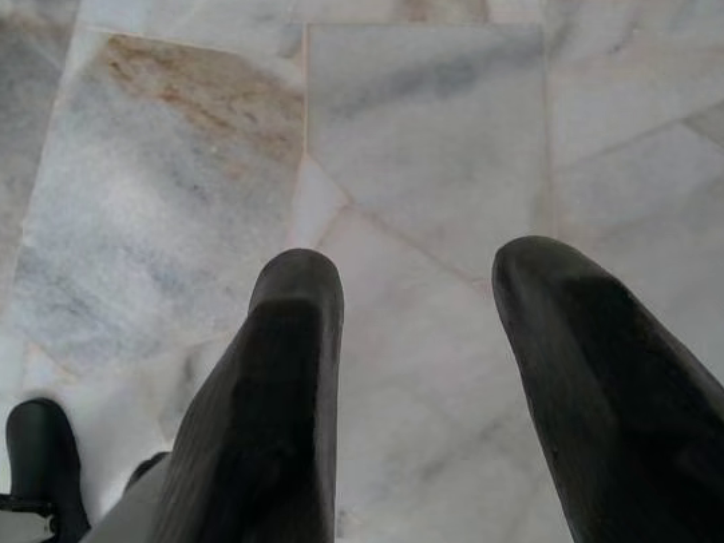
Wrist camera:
Guess how far the spot at pixel [608, 158] is from the lens. A rough figure will do. 28 in
How far back from the lens is the spot at pixel [475, 456]? A rough figure will do. 26 in
What is the true 3D distance from the spot at pixel [608, 158] to the spot at pixel [475, 456]? A rough figure will do. 17 in
distance from camera to the spot at pixel [145, 404]? A rough figure will do. 26 in
Calculate the distance from the spot at pixel [485, 395] to the spot at pixel [145, 404]. A rough figure will do. 17 in
Kindly provide the distance between the spot at pixel [592, 198] and the spot at pixel [196, 260]. A rough figure will do. 20 in
Report the depth value at the spot at pixel [592, 198]. A rough figure will do. 28 in
